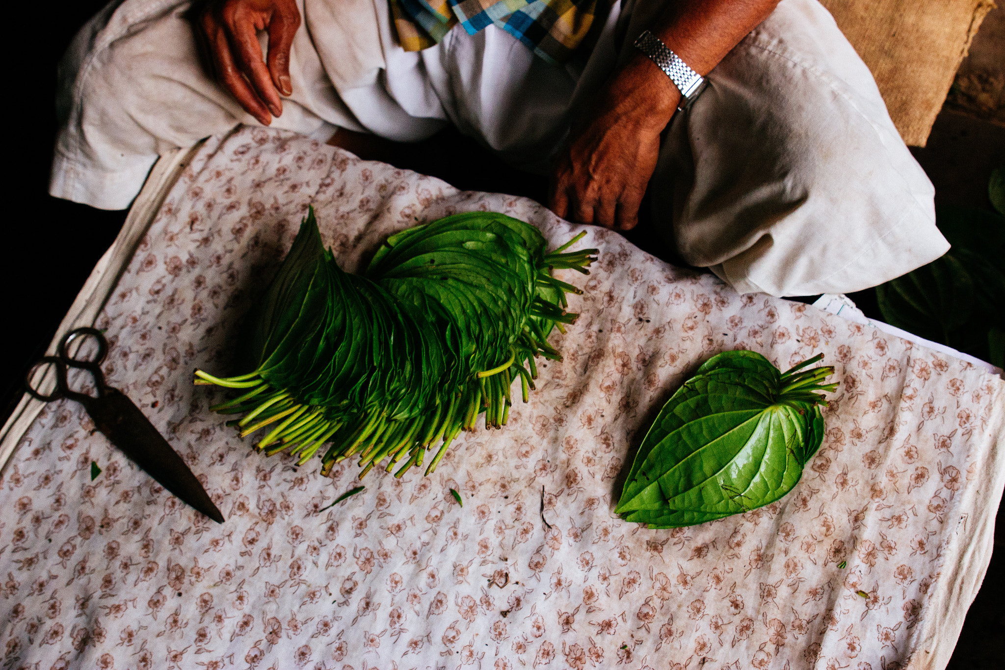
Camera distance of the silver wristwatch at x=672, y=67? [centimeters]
Approximately 59.1 cm

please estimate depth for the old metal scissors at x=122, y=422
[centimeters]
Approximately 60.5 cm

